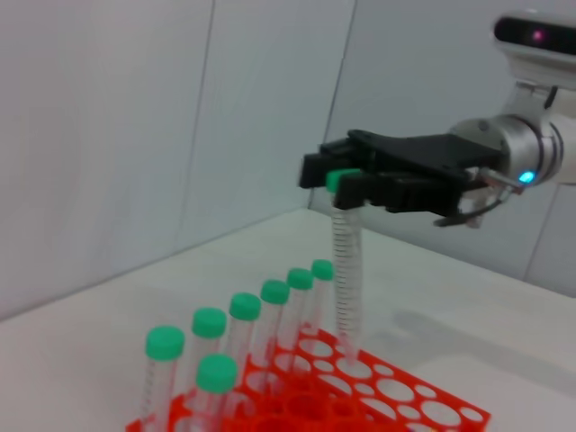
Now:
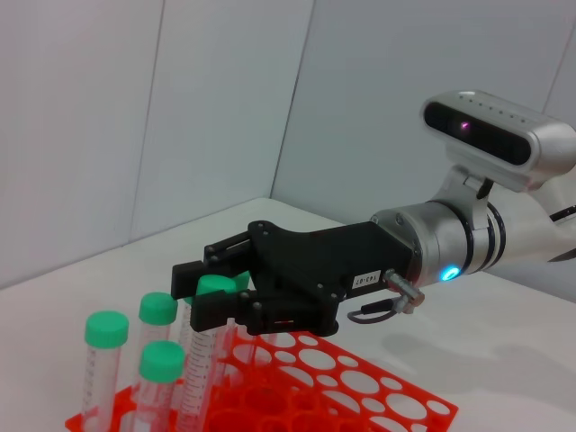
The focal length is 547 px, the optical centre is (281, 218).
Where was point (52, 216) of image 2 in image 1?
[105, 232]
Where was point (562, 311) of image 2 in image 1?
out of view
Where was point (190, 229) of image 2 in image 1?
[230, 240]
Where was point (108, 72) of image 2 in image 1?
[154, 98]
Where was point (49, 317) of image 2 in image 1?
[105, 327]
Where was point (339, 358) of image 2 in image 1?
[374, 366]
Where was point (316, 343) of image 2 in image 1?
[351, 352]
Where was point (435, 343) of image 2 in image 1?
[471, 351]
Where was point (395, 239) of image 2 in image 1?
moved
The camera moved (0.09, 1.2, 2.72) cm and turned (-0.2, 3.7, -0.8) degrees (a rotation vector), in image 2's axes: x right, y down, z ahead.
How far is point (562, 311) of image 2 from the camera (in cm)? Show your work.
In image 1: out of view, so can't triangulate
Depth ≈ 80.0 cm
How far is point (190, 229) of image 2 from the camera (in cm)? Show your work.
In image 1: (230, 240)
Lens distortion: small
Corrected for the turn = (230, 240) rotated by (0.2, -3.7, 0.8) degrees = (194, 237)
Shift in y = 237 − 229 = 8 px, too small to triangulate
Depth ≈ 76.1 cm
